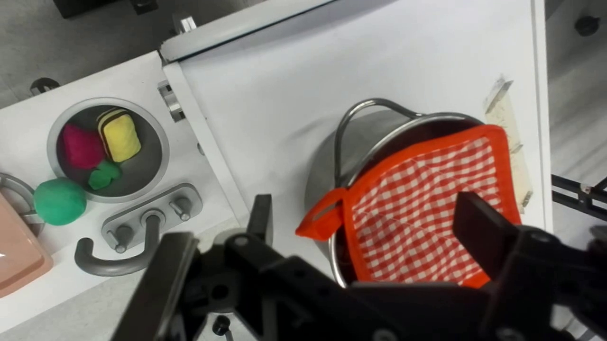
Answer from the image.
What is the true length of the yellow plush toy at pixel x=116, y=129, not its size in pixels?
8.5 centimetres
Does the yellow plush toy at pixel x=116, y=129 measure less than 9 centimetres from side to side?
Yes
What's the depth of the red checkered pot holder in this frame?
19.2 centimetres
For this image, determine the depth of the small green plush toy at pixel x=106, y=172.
56.2 centimetres
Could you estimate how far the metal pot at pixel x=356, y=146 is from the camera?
19.0 centimetres
